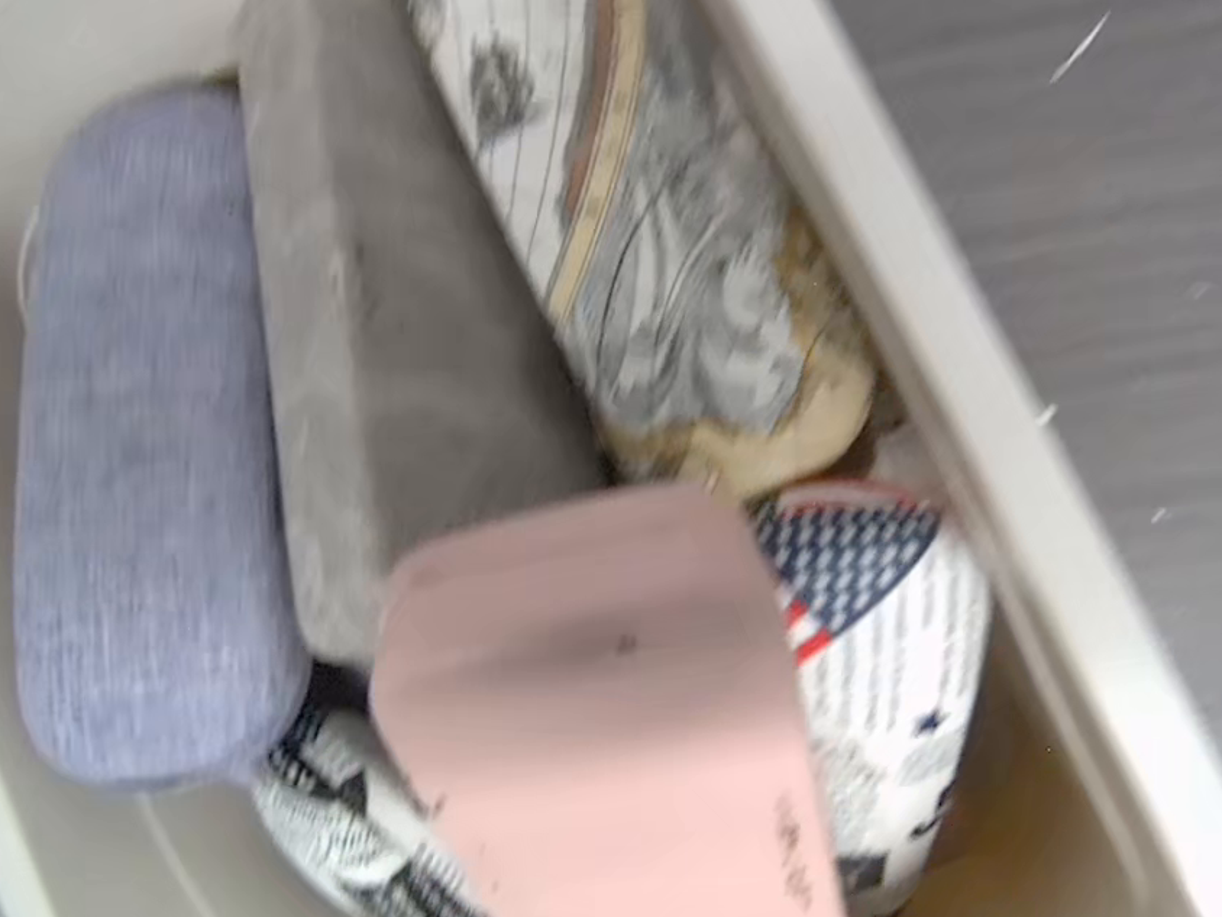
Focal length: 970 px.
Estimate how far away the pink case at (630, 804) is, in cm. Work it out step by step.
Real span ~ 6.3 cm
Opposite edges: (447, 845), (812, 765)
Span in the image = sqrt((812 - 447)**2 + (845 - 765)**2) = 374 px
Distance = focal length * real span / span in the image = 970 * 6.3 / 374 = 16.3 cm
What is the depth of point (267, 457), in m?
0.212
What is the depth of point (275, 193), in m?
0.213
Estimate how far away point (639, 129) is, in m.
0.206
